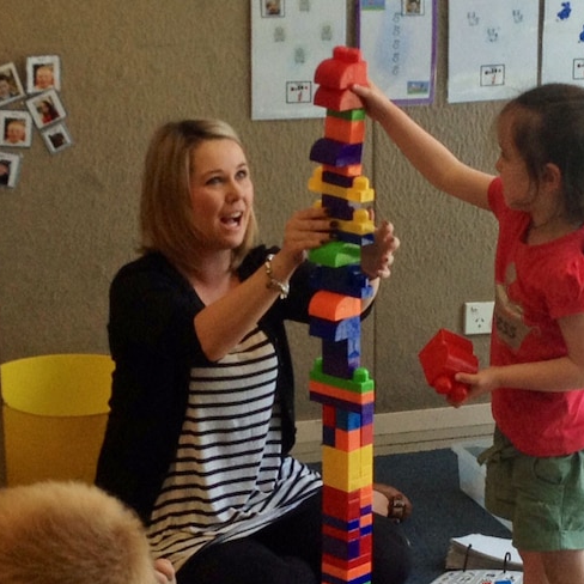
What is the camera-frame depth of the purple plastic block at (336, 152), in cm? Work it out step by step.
Edges: (310, 150), (362, 157)
Actual size parallel to the image plane: about 7.8 cm
Size in the image = sqrt((362 - 310)^2 + (157 - 150)^2) = 52 px
Focal length: about 1310 px
Depth = focal length * actual size / size in the image = 1310 * 7.8 / 52 = 196.5 cm
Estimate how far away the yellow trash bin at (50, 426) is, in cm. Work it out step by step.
Edges: (56, 354), (56, 479)
Actual size parallel to the image plane: about 25.3 cm
Size in the image = 479 - 354 = 125 px
Depth = focal length * actual size / size in the image = 1310 * 25.3 / 125 = 265.1 cm
